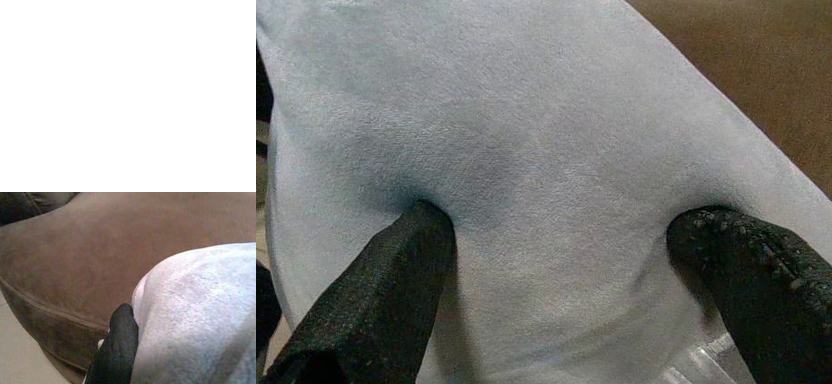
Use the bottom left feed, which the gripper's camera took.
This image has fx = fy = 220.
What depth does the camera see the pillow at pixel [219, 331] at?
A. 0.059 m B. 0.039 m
A. 0.059 m
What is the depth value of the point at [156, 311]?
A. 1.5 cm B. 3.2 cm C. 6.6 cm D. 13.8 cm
C. 6.6 cm
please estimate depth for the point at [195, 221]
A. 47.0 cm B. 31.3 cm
B. 31.3 cm
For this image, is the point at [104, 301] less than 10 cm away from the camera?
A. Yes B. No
B. No
